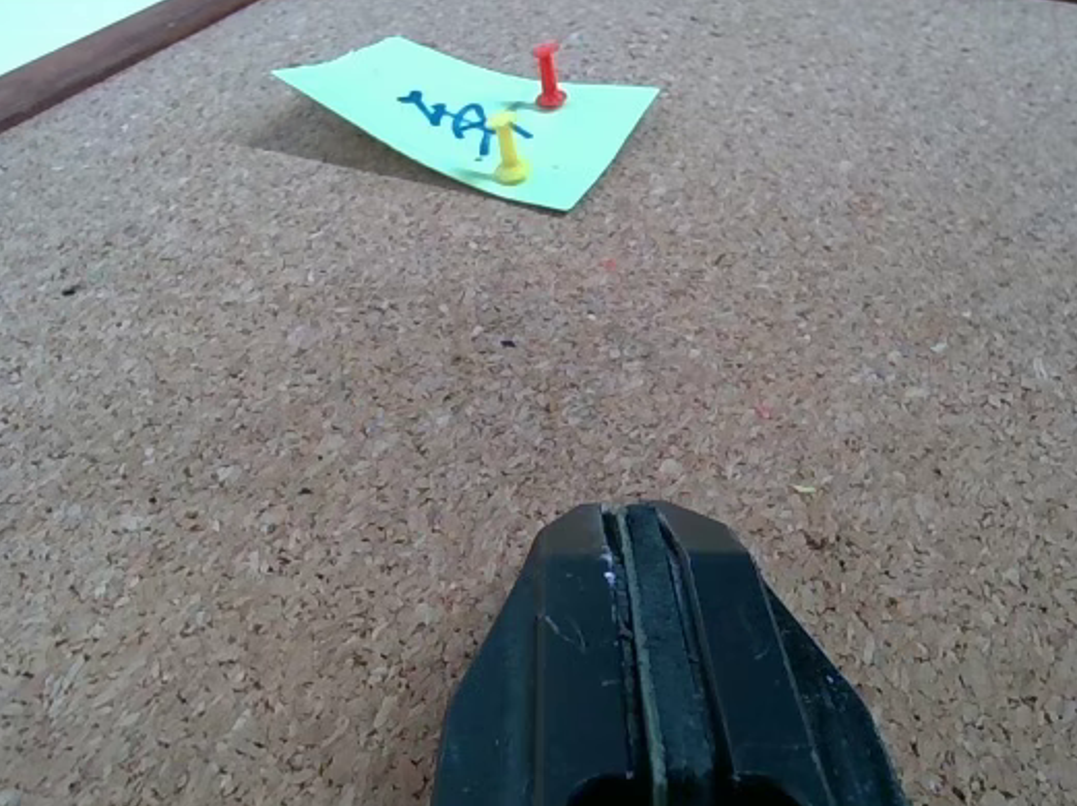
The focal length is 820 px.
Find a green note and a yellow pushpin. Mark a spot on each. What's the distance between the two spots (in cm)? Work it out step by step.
Green note: pixel (414, 98), depth ≈ 19.2 cm
Yellow pushpin: pixel (511, 170), depth ≈ 17.3 cm
Gap across the image ≈ 3.4 cm
Depth gap = 19.2 − 17.3 = 1.9 cm
Total distance = √(gap across the image² + depth gap²) = √(3.4² + 1.9²) = 3.9 cm
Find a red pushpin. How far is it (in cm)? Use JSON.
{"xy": [552, 98], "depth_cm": 19.2}
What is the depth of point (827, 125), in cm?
19.3
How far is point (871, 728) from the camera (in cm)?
6.6
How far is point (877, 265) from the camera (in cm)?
15.6
